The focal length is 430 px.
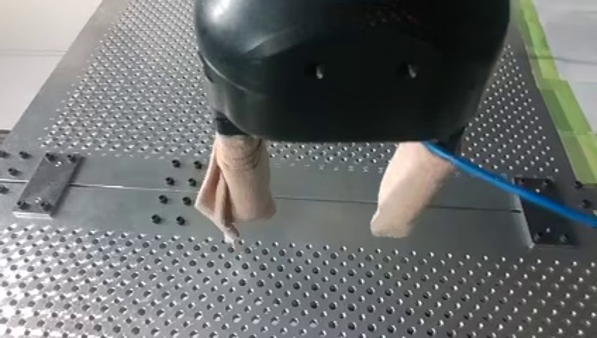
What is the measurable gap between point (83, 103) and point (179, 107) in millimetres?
148

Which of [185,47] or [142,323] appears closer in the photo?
[142,323]

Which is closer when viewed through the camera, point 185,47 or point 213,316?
point 213,316

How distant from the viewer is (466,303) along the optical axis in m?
0.456

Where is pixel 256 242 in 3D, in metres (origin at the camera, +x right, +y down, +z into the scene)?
(-0.055, 0.071, 0.503)

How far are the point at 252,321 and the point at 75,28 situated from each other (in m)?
1.648

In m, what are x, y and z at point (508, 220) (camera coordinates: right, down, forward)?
(0.249, 0.046, 0.521)

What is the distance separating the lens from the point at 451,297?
1.507 feet

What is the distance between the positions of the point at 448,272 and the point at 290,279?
17.6 centimetres

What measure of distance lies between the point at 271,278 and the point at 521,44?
607 mm

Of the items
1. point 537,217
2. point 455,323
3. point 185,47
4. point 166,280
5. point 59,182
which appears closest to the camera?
point 455,323

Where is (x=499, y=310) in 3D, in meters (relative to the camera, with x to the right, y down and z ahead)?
(0.205, 0.134, 0.450)

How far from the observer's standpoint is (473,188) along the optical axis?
0.552m

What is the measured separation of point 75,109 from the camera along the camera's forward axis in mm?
651

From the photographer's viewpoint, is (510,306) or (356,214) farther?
(356,214)

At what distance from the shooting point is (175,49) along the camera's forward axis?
746mm

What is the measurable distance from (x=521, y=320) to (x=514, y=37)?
0.533m

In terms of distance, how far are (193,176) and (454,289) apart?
1.140 ft

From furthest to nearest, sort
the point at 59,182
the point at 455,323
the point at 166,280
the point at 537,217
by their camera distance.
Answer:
the point at 59,182, the point at 537,217, the point at 166,280, the point at 455,323

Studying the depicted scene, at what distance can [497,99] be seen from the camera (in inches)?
25.95

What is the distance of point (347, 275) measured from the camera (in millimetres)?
475

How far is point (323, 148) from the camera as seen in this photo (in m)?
0.597

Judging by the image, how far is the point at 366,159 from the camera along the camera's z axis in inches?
22.96
